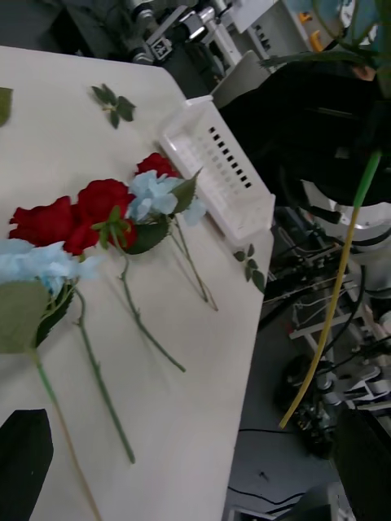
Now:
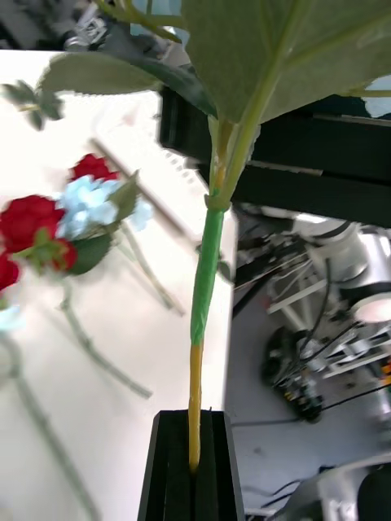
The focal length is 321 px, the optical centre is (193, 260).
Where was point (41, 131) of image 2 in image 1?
[116, 129]
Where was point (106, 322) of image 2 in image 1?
[152, 300]
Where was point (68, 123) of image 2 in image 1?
[139, 125]
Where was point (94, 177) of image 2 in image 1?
[158, 173]
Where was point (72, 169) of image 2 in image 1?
[139, 165]
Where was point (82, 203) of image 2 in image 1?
[149, 191]
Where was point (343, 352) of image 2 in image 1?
[363, 389]
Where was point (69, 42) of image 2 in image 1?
[138, 57]
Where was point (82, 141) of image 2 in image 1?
[148, 142]
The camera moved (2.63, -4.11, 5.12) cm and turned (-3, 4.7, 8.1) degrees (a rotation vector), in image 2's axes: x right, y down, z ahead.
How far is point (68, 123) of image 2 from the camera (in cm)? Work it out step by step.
Match in image 1: (139, 125)
Lens distortion: small
Corrected for the turn = (139, 125) rotated by (3, -4.7, -8.1) degrees = (89, 113)
Disparity in x = 89 - 68 = 21 px
Pixels from centre = 89 - 193 = -104 px
Depth = (focal length × move right - pixels from centre × move ahead) / disparity = (321 × 2.63 - (-104) × 5.12) / 21 = (844.23 - (-532.48)) / 21 = 1376.71 / 21 = 65.6 cm
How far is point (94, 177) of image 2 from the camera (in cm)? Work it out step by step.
Match in image 1: (158, 173)
Lens distortion: small
Corrected for the turn = (158, 173) rotated by (3, -4.7, -8.1) degrees = (117, 161)
Disparity in x = 117 - 94 = 23 px
Pixels from centre = 117 - 193 = -76 px
Depth = (focal length × move right - pixels from centre × move ahead) / disparity = (321 × 2.63 - (-76) × 5.12) / 23 = (844.23 - (-389.12)) / 23 = 1233.35 / 23 = 53.6 cm
